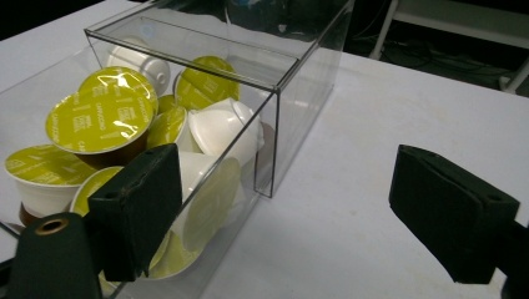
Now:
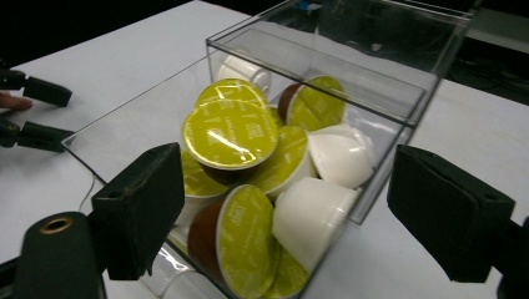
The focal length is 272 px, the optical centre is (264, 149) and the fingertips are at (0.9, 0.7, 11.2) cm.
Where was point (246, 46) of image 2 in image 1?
[135, 35]
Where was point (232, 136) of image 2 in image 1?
[101, 121]
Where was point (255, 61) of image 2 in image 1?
[139, 49]
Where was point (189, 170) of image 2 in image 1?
[67, 162]
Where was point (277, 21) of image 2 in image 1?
[174, 9]
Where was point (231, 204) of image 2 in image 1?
[91, 186]
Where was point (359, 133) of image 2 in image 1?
[240, 106]
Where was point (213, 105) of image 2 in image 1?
[86, 93]
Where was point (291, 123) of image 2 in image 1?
[178, 105]
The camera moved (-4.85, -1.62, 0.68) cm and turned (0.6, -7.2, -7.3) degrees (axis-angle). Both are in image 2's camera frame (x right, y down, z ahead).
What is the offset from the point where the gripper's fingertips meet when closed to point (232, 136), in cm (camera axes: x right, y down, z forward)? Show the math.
Match in image 1: (101, 121)
Lens distortion: small
Without the rotation = (101, 121) rotated by (-0.6, 7.2, 7.3) degrees = (149, 108)
Disparity in x = 149 - 232 = -83 px
Pixels from centre = 149 - 264 = -115 px
Depth = (focal length * move right - pixels from centre * move ahead) / disparity = (272 * (-4.85) - (-115) * 0.68) / (-83) = (-1319.2 - (-78.2)) / (-83) = -1241 / (-83) = 15.0 cm
Right of the camera = (x - centre x) * depth / focal length = (232 - 264) * 15.0 / 272 = -1.8 cm
Down from the camera = (y - centre y) * depth / focal length = (136 - 149) * 15.0 / 272 = -0.7 cm
Offset = (right, down, depth) - fingertips = (-1.8, -0.7, 15.0) - (0.9, 0.7, 11.2) = (-2.7, -1.4, 3.8) cm
If I closed now, would that point be between the fingertips? no
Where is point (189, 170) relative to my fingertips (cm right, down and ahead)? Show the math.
Match in image 1: (67, 162)
Lens distortion: small
Without the rotation = (67, 162) rotated by (-0.6, 7.2, 7.3) degrees = (115, 143)
Disparity in x = 115 - 189 = -74 px
Pixels from centre = 115 - 264 = -149 px
Depth = (focal length * move right - pixels from centre * move ahead) / disparity = (272 * (-4.85) - (-149) * 0.68) / (-74) = (-1319.2 - (-101.32)) / (-74) = -1217.88 / (-74) = 16.5 cm
Right of the camera = (x - centre x) * depth / focal length = (189 - 264) * 16.5 / 272 = -4.5 cm
Down from the camera = (y - centre y) * depth / focal length = (170 - 149) * 16.5 / 272 = 1.3 cm
Offset = (right, down, depth) - fingertips = (-4.5, 1.3, 16.5) - (0.9, 0.7, 11.2) = (-5.4, 0.6, 5.3) cm
If I closed now, would that point be between the fingertips? no
